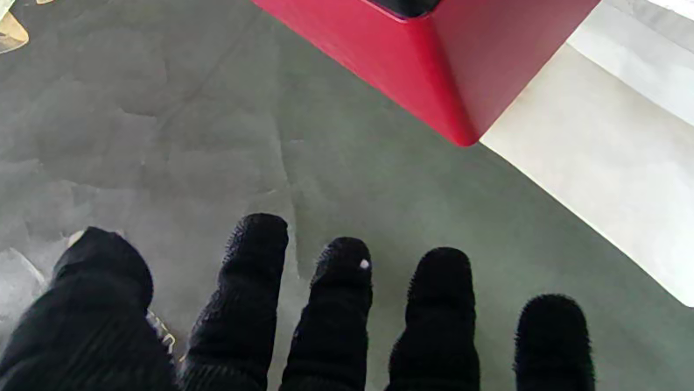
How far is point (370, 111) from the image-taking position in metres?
0.662

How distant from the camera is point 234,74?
0.720 meters

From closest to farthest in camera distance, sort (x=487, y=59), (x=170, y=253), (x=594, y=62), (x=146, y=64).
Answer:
(x=487, y=59), (x=594, y=62), (x=170, y=253), (x=146, y=64)

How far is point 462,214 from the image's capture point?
0.609 m

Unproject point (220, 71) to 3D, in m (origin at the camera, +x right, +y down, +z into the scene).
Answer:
(-0.196, -0.191, 0.727)

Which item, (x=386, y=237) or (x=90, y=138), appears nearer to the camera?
(x=386, y=237)

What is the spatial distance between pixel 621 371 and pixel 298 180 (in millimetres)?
437

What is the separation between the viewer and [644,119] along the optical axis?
0.548 m

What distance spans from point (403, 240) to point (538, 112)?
22.2cm

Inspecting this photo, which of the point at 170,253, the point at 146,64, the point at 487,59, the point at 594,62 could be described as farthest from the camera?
the point at 146,64

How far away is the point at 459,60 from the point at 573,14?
4.95 inches

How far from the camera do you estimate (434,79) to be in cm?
26.2

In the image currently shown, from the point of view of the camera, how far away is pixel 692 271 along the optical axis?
511 mm

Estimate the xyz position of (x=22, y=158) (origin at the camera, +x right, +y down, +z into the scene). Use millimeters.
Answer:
(-577, -66, 795)

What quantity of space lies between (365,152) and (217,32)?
310 mm

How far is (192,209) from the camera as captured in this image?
705 millimetres

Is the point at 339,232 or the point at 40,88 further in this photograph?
the point at 40,88

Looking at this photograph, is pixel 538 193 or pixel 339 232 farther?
pixel 339 232

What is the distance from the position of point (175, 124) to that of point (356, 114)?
291 mm

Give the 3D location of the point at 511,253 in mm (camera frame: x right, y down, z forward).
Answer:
(192, 69, 584)

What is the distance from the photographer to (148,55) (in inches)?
29.94

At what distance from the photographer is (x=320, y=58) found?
2.266 ft
